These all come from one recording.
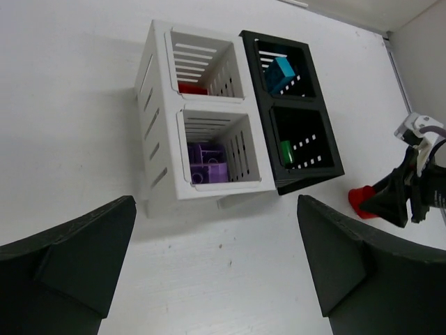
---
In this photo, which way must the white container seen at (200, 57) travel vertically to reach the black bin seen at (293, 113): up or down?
down
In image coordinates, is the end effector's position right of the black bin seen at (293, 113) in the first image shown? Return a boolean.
false
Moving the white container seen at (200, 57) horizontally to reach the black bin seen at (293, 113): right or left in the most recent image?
right
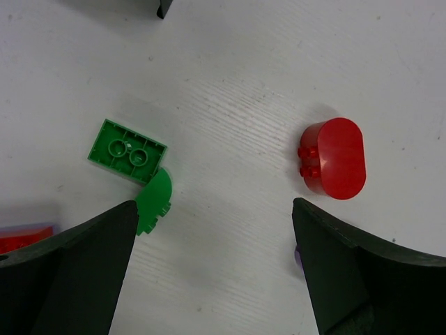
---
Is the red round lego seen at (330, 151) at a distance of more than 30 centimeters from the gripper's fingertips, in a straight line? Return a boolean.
false
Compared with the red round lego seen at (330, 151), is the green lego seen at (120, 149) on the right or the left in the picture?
left
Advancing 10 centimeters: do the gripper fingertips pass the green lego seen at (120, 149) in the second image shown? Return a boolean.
true
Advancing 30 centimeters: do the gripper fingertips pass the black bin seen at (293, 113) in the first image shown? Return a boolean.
true
